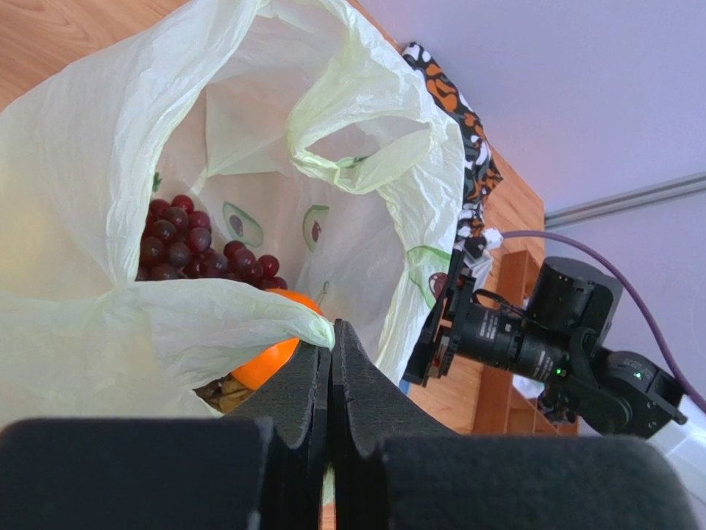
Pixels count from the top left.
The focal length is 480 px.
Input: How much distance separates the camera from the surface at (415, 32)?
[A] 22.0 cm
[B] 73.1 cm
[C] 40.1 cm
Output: B
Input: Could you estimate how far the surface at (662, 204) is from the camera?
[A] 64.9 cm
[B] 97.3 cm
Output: B
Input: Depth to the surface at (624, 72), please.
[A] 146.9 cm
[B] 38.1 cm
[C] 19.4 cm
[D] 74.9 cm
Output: D
